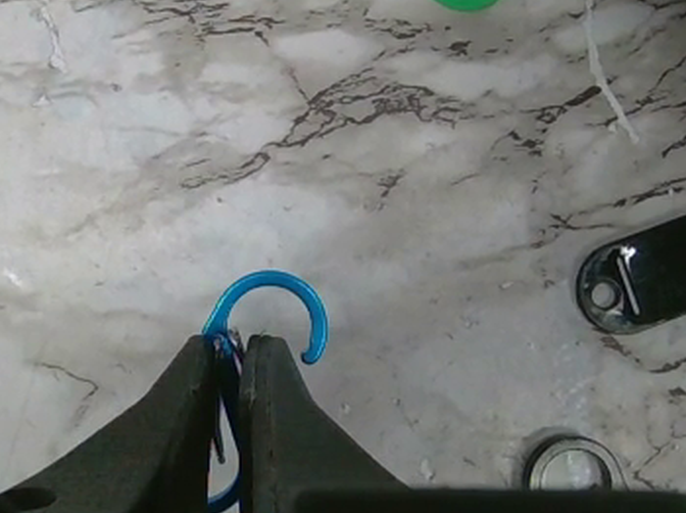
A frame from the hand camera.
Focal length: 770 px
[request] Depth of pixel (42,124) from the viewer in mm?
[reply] Roughly 173 mm.
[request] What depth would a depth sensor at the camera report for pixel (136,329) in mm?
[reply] Roughly 174 mm from the viewpoint.
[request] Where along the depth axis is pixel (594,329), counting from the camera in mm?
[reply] Looks like 186 mm.
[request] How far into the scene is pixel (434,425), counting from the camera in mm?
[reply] Somewhere near 182 mm.
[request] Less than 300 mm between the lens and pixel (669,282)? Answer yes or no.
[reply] yes
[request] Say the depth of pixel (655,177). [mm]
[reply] 189 mm, roughly.
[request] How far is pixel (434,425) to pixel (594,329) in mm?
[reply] Around 44 mm, point to point.
